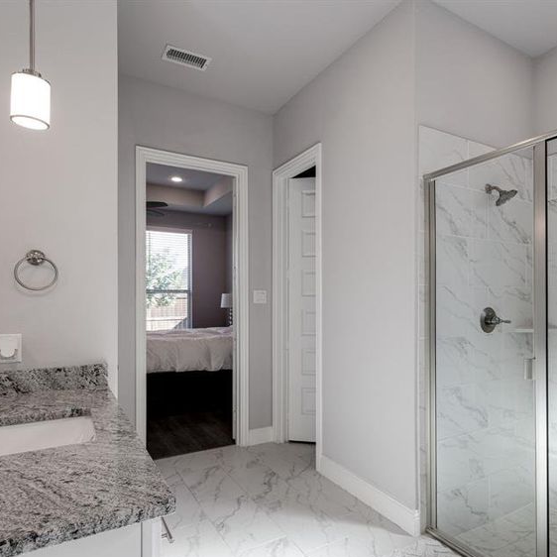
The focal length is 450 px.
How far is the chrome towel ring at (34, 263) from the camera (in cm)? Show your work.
Edges: (12, 271), (59, 271)
Actual span ≈ 18.2 cm
Apparent span = 59 - 12 = 47 px
Depth = focal length × actual span / apparent span = 450 × 18.2 / 47 = 174.3 cm
